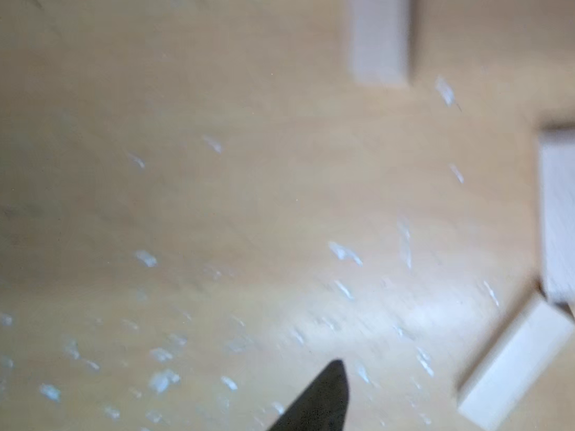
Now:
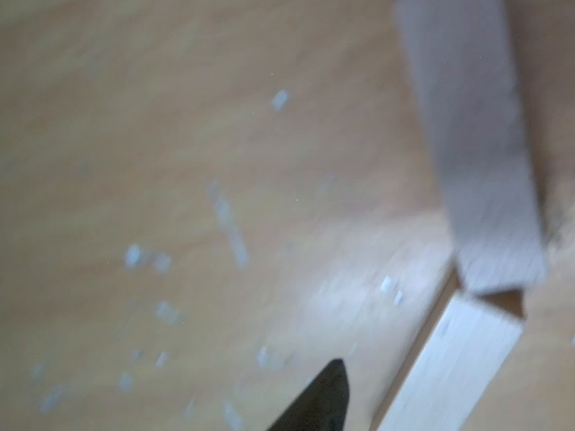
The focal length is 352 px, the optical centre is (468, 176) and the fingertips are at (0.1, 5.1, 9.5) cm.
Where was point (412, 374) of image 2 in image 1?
[504, 353]
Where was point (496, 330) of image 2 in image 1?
[561, 327]
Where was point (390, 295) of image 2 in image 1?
[492, 299]
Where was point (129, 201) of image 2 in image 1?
[351, 221]
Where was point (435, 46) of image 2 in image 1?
[558, 169]
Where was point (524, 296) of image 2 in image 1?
[574, 309]
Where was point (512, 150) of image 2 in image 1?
out of view
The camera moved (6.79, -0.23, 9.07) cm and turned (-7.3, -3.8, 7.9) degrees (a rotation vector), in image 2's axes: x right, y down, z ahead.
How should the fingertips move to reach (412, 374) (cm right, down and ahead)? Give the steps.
In image 1: (504, 353)
Lens distortion: small
With the camera's turn undone = (504, 353) rotated by (7.3, 3.8, -7.9) degrees = (545, 294)
Parallax in x = 545 - 412 = 133 px
Pixels from centre = 545 - 468 = 77 px
Depth = (focal length * move right - pixels from centre * move ahead) / parallax = (352 * 6.79 - 77 * 9.07) / 133 = (2390.08 - 698.39) / 133 = 1691.69 / 133 = 12.7 cm
Right of the camera ≈ -2.1 cm
Down from the camera ≈ 6.7 cm
Offset = (right, down, depth) - fingertips = (-2.1, 6.7, 12.7) - (0.1, 5.1, 9.5) = (-2.2, 1.6, 3.2) cm
Is that point where the fingertips would close? no
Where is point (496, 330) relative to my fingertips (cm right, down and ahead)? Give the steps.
In image 1: (561, 327)
Lens distortion: small
With the camera's turn undone = (561, 327) rotated by (7.3, 3.8, -7.9) degrees = (598, 264)
Parallax in x = 598 - 496 = 102 px
Pixels from centre = 598 - 468 = 130 px
Depth = (focal length * move right - pixels from centre * move ahead) / parallax = (352 * 6.79 - 130 * 9.07) / 102 = (2390.08 - 1179.1) / 102 = 1210.98 / 102 = 11.9 cm
Right of the camera ≈ 0.9 cm
Down from the camera ≈ 4.9 cm
Offset = (right, down, depth) - fingertips = (0.9, 4.9, 11.9) - (0.1, 5.1, 9.5) = (0.8, -0.2, 2.4) cm
Is that point where the fingertips would close? no
